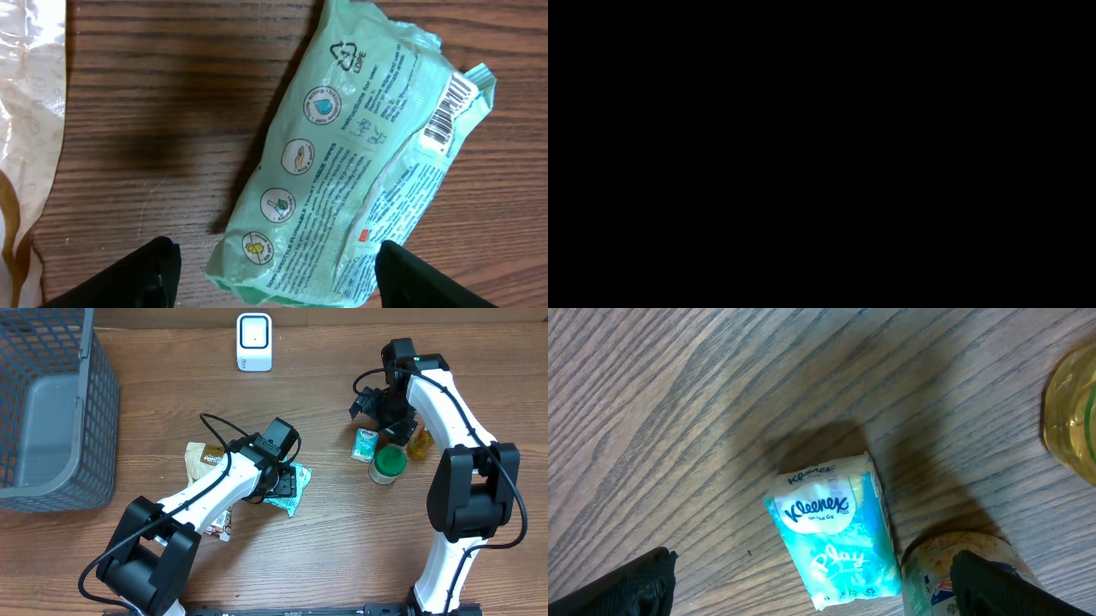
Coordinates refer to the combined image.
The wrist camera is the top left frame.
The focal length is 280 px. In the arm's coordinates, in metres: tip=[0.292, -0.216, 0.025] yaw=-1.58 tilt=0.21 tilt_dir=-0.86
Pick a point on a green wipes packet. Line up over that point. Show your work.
Green wipes packet: at (343, 163)
Spot straight below the gripper: (269, 241)
Offset right in the image ≈ 0.027 m
Offset up in the image ≈ 0.028 m
Image right, in the arm's axes = (cos(yaw), sin(yaw)) = (cos(-1.58), sin(-1.58)) = (-0.009, -1.000)
Image up, in the arm's axes = (-sin(yaw), cos(yaw)) = (1.000, -0.009)
Move = offset right × image right + offset up × image up = 0.027 × (-0.009, -1.000) + 0.028 × (1.000, -0.009) = (0.028, -0.027) m
Target = tip + move = (0.292, -0.216) + (0.028, -0.027) = (0.320, -0.243) m
Distance to move = √(0.028² + (-0.027)²) = 0.039 m
Already lined up (within 0.02 m)? 0.039 ≥ 0.02, so no
